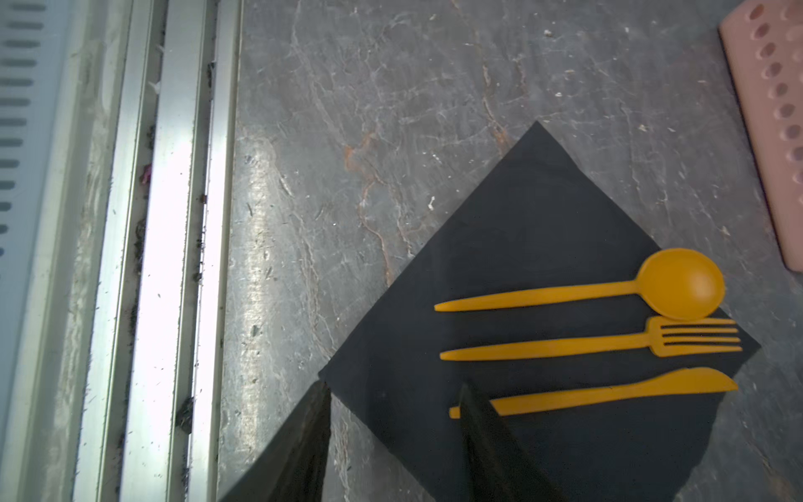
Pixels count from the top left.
1. Suppose a half-photo thumbnail must exclude the part of the paper napkin at pixel (542, 226). Which half, left or right, should it show? Format: JSON
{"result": "left"}
2. Suppose a robot must pull the paper napkin at pixel (542, 226), not push it, so it ends up further off-centre in the image. Which side of the paper napkin at pixel (542, 226) should the gripper hold, right or left? Format: JSON
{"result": "right"}
3. As the camera sees it, are both 'the gripper isn't right of the knife at pixel (630, 391)' and 'the knife at pixel (630, 391) isn't left of the gripper' true? Format: JSON
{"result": "yes"}
